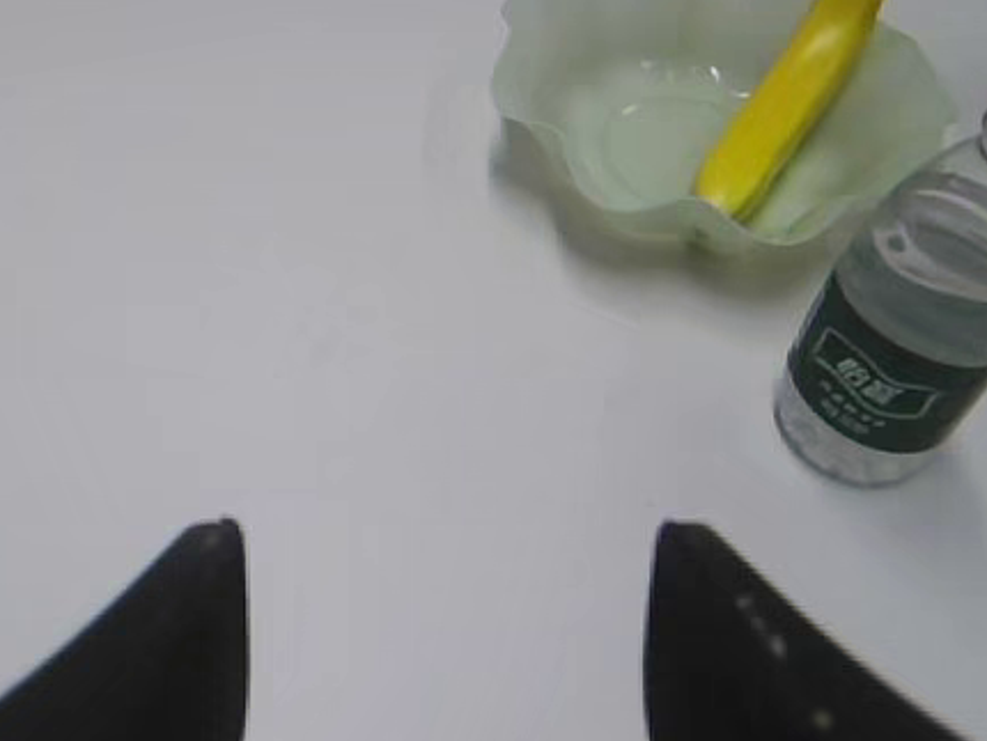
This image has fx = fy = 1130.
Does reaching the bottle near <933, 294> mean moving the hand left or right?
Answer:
Right.
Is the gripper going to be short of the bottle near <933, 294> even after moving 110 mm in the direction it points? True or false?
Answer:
True.
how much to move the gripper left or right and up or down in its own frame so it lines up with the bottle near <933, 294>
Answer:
Right by 160 mm / down by 53 mm.
